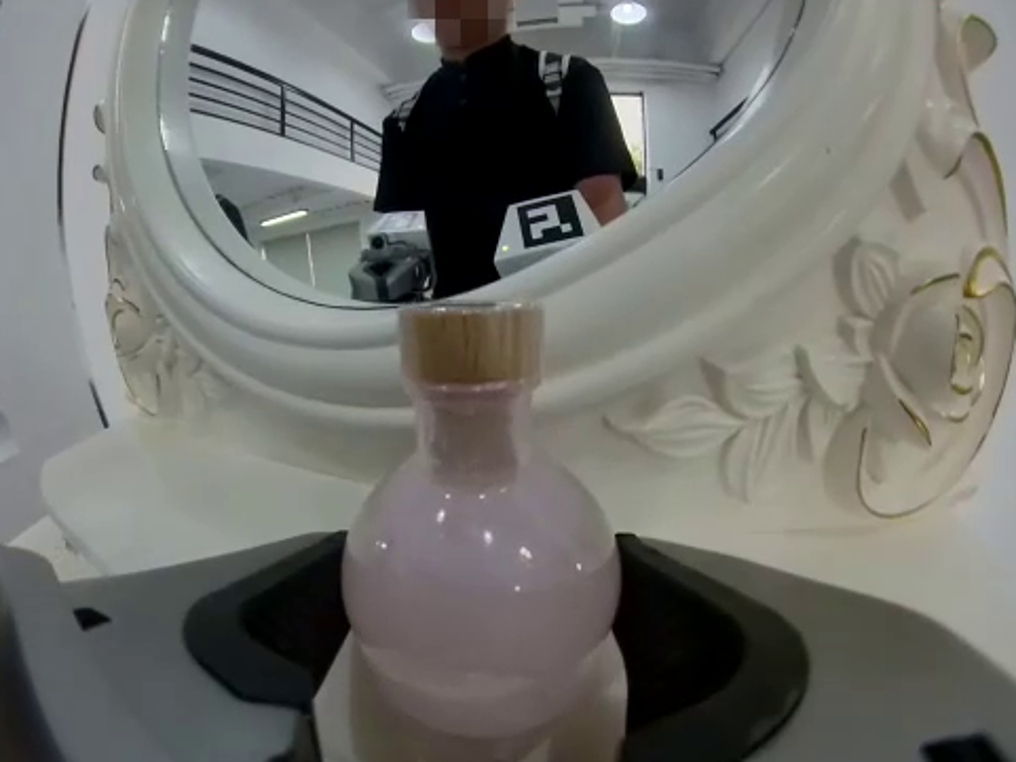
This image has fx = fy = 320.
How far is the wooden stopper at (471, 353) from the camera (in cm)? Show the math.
Real size: about 1.4 cm
Opposite edges: (471, 305), (471, 385)
Size in pixels = 385 - 305 = 80 px
Depth = focal length * real size / size in pixels = 320 * 1.4 / 80 = 5.6 cm
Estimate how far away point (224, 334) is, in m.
0.137
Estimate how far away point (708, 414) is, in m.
0.102
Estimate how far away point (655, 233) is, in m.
0.081
